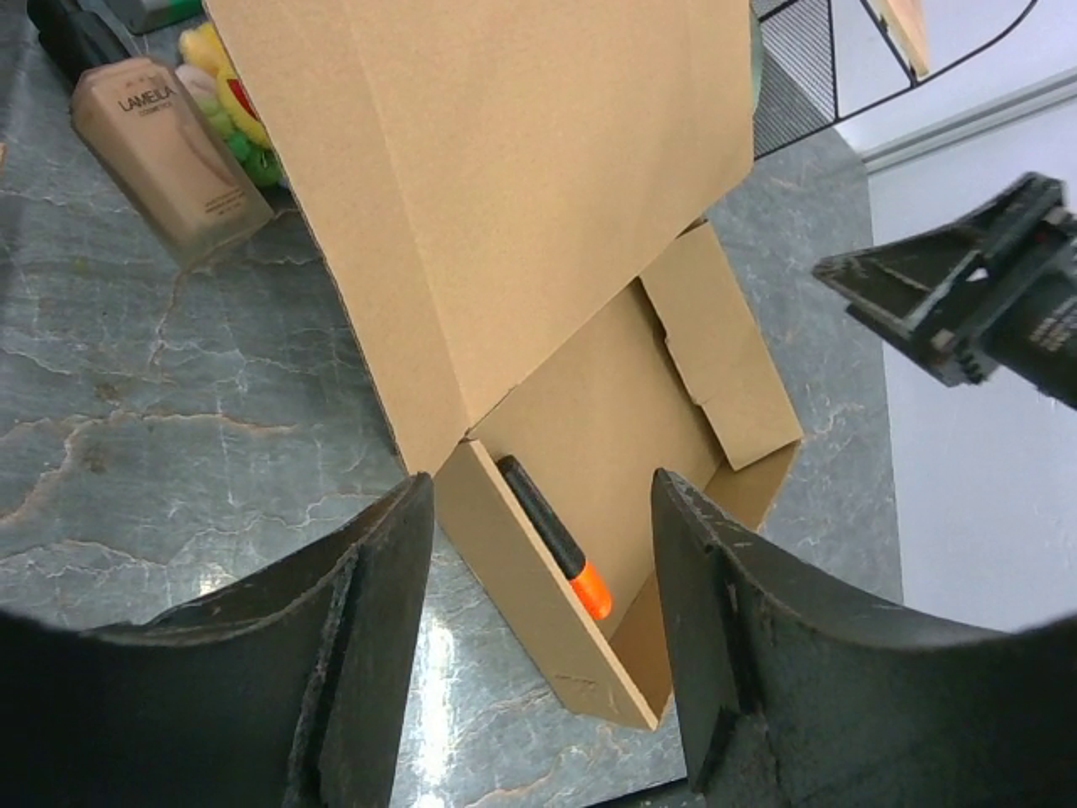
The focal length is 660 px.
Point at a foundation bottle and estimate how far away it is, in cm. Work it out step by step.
Position in the image: (137, 116)
Edges: (92, 151), (182, 86)
Size in pixels = √((182 - 92)² + (151 - 86)²) = 111 px
Physical size ≈ 4.1 cm
Depth = focal length × physical size / size in pixels = 660 × 4.1 / 111 = 24.4 cm
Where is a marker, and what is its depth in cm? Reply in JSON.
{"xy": [581, 573], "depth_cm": 35.8}
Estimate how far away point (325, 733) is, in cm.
7.7
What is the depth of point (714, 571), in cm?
9.3
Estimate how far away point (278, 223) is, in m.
0.294
